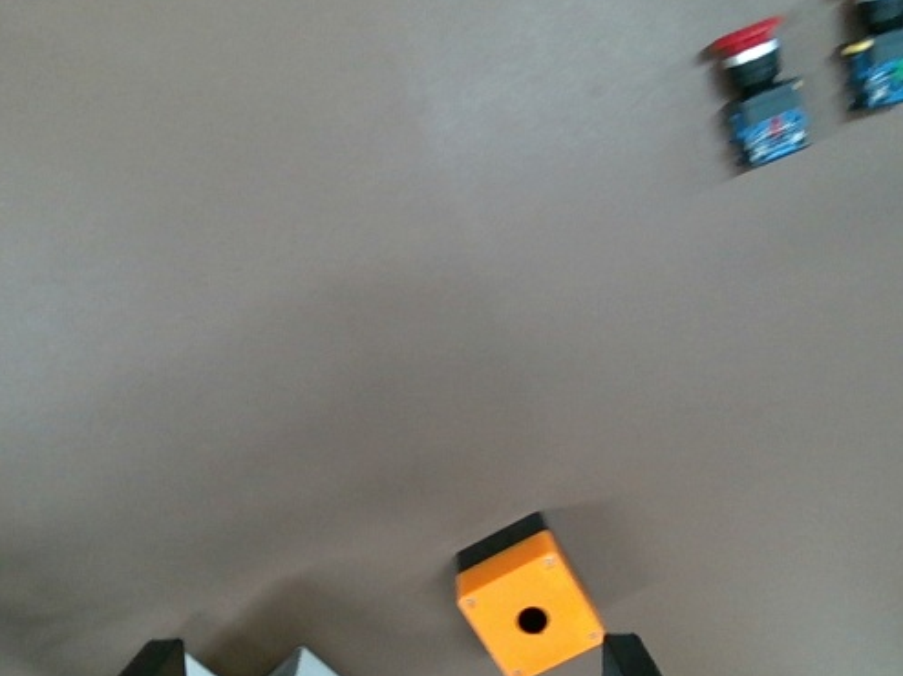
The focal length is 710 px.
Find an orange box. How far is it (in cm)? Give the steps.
Pixel: (523, 603)
Edge pixels: (489, 538), (557, 663)
Apparent span = √((557 - 489)² + (663 - 538)²) = 142 px
Real span ≈ 9.5 cm
Distance from the camera = focal length × real span / apparent span = 710 × 9.5 / 142 = 47.5 cm
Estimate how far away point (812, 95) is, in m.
0.436
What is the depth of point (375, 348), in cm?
48.1
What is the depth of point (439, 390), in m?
0.489
